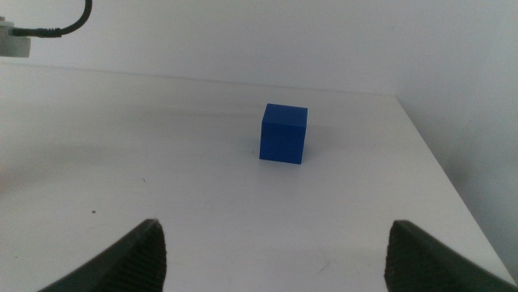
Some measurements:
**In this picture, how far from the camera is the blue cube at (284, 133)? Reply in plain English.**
The picture puts the blue cube at (284, 133) at a depth of 42.1cm.

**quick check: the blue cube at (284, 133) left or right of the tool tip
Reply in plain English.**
The side of the gripper that the blue cube at (284, 133) is on is the right.

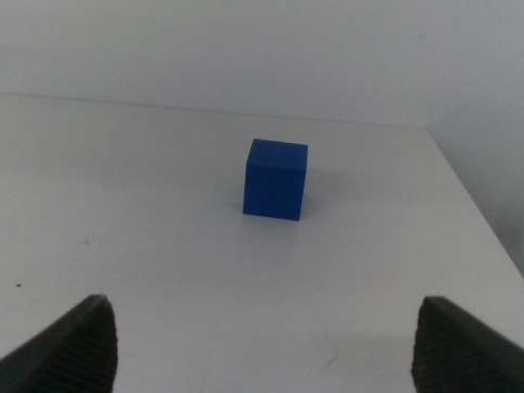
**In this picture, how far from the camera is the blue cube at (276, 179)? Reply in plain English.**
The picture puts the blue cube at (276, 179) at a depth of 42.1cm.

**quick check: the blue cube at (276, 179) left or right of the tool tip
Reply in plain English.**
The side of the gripper that the blue cube at (276, 179) is on is the right.

